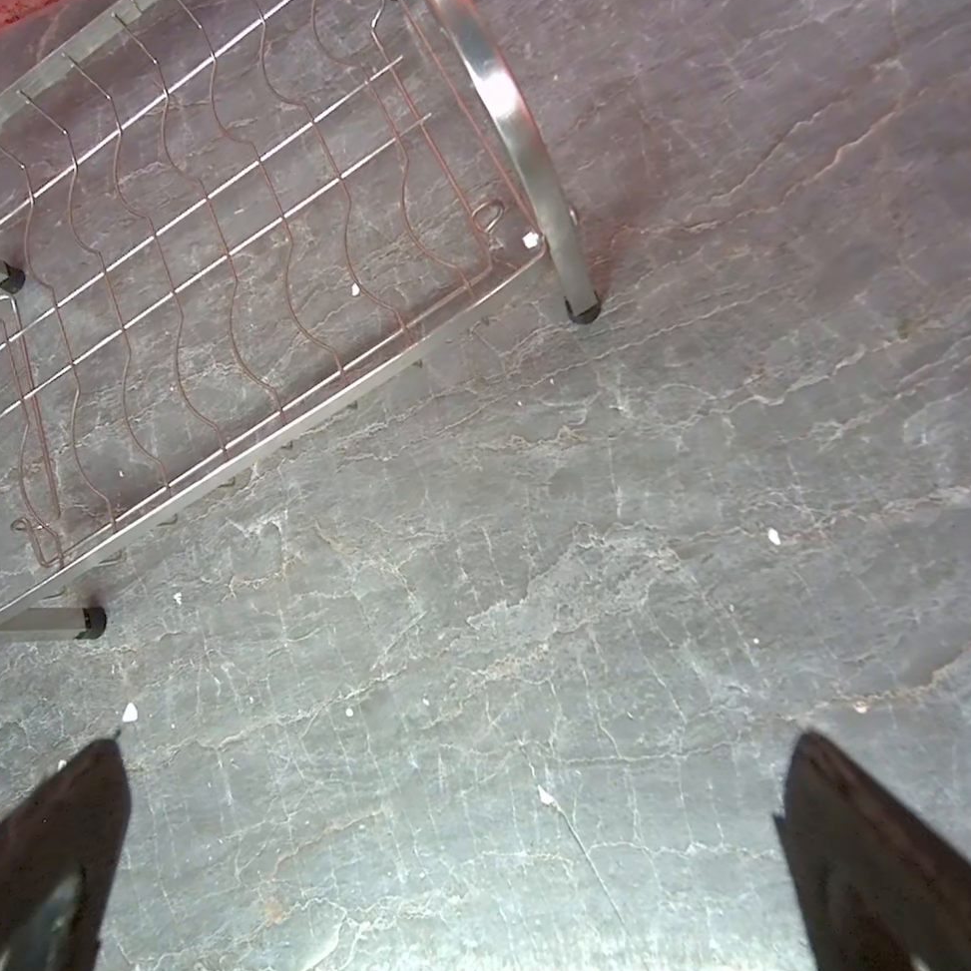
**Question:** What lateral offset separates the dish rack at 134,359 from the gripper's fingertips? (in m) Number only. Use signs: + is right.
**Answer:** -0.191

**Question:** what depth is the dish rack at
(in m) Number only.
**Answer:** 0.408

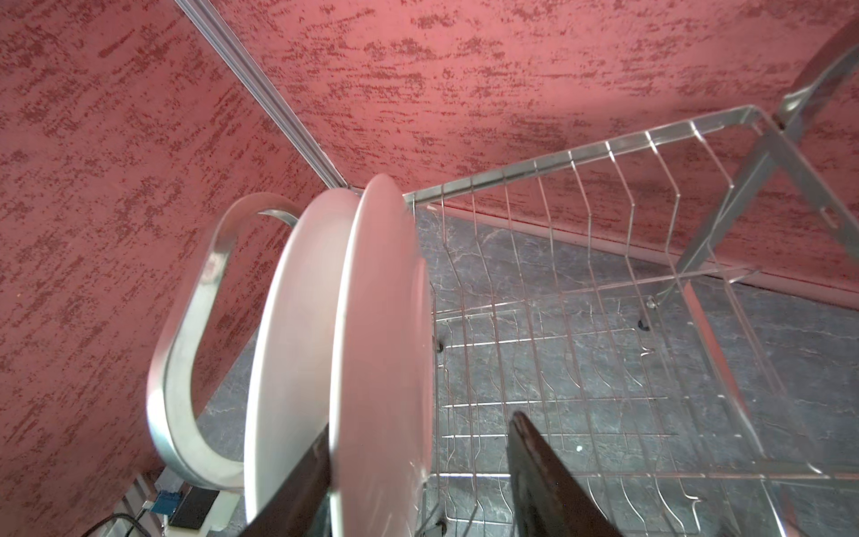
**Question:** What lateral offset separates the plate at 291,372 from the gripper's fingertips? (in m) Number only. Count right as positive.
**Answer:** -0.041

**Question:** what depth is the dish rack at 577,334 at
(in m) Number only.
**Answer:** 0.458

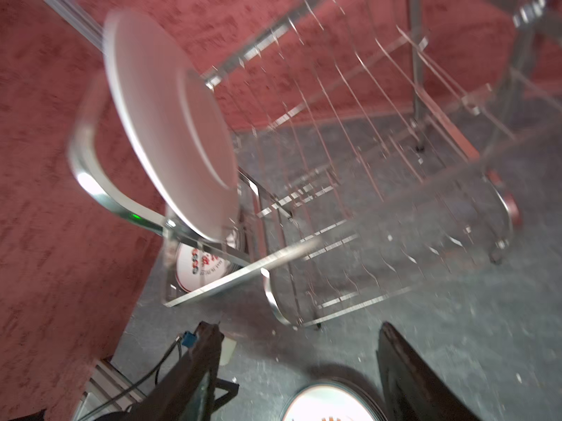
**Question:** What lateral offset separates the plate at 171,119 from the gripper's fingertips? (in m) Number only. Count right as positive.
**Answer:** -0.091

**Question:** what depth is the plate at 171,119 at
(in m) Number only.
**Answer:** 0.171

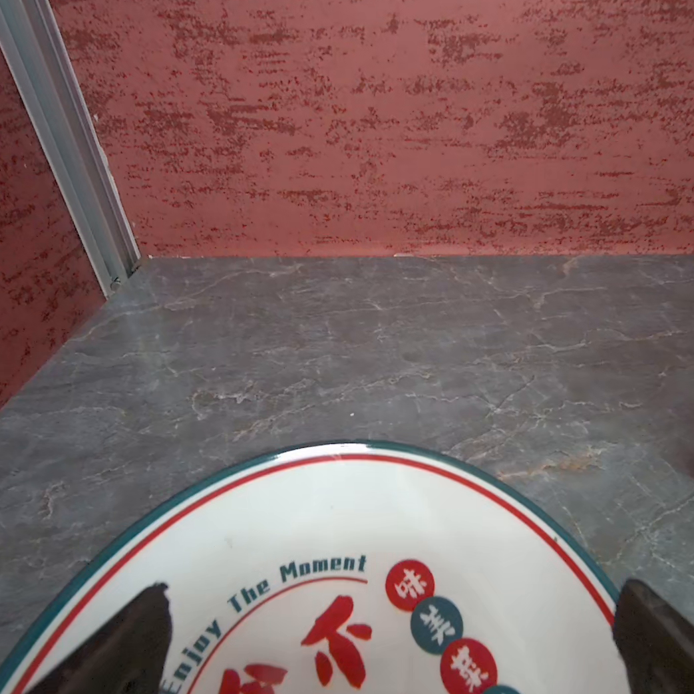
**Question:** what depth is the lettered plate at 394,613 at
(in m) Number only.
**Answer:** 0.163

